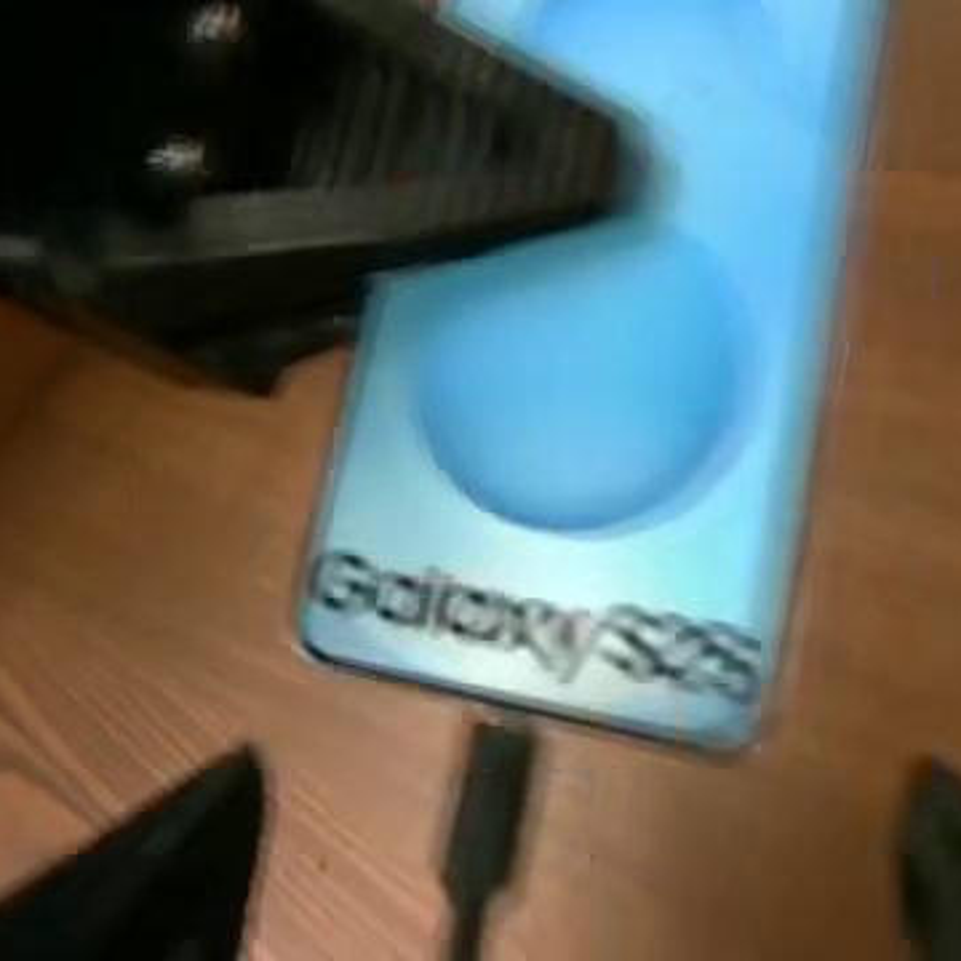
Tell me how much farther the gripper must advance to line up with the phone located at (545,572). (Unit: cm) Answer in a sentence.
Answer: The approach-axis offset between the TCP and the phone located at (545,572) is 3.4 cm.
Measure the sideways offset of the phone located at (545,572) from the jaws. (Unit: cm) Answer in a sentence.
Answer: The side-to-side move that centers the gripper on the phone located at (545,572) is 0.5 cm left.
